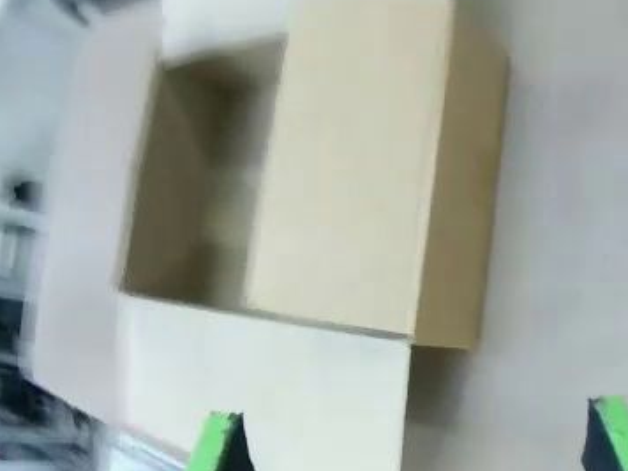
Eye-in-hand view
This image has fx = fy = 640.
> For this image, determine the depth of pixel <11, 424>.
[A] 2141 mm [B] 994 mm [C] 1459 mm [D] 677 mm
A
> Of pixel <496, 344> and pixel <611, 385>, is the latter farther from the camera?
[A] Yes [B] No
B
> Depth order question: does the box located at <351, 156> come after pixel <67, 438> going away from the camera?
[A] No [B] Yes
A
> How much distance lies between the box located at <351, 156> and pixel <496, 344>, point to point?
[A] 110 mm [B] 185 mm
B
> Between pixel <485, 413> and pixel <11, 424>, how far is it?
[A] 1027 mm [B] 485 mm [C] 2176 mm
C
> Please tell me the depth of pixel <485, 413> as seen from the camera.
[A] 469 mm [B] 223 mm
A
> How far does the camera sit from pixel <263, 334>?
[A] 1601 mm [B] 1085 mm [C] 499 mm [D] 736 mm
C
